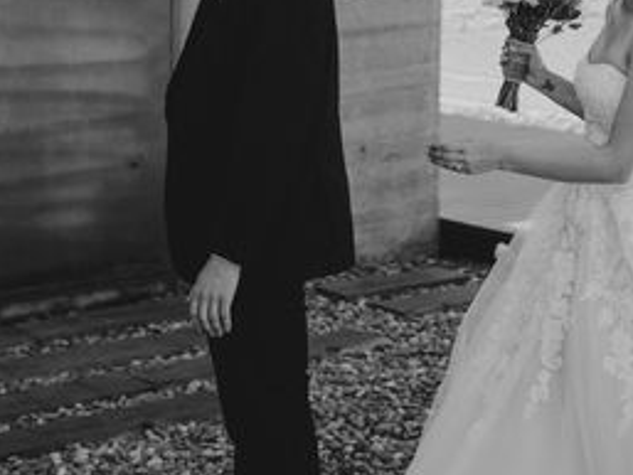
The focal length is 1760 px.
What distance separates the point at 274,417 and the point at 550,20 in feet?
4.34

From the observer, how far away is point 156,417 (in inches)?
226

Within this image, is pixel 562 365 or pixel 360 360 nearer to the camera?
pixel 562 365

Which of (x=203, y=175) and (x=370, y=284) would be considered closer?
(x=203, y=175)

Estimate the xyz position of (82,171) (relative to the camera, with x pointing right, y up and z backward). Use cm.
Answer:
(-93, 27, -709)

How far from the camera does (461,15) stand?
61.8ft

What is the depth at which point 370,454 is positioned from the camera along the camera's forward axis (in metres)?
5.39

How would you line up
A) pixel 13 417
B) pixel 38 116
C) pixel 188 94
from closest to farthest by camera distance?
1. pixel 188 94
2. pixel 13 417
3. pixel 38 116

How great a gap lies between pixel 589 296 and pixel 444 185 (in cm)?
520

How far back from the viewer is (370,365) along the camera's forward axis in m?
6.38

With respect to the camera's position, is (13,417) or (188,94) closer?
(188,94)

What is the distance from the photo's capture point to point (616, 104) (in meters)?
4.06

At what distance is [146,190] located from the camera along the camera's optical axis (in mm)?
7310

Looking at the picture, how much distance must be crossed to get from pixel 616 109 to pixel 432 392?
2179 mm

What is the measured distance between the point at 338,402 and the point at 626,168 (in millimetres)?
2189

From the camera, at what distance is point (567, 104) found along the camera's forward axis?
453 cm

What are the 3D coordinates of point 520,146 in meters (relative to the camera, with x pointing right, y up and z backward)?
(0.45, 0.20, -3.89)

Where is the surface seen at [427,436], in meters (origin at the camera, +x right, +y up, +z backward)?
(0.26, -0.47, -4.18)

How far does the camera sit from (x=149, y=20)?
716 centimetres

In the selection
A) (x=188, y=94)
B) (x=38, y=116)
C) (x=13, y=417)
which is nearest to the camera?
(x=188, y=94)

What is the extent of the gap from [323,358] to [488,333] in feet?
7.65

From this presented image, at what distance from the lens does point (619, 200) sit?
4.09m

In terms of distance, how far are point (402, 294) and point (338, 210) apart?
3684 mm
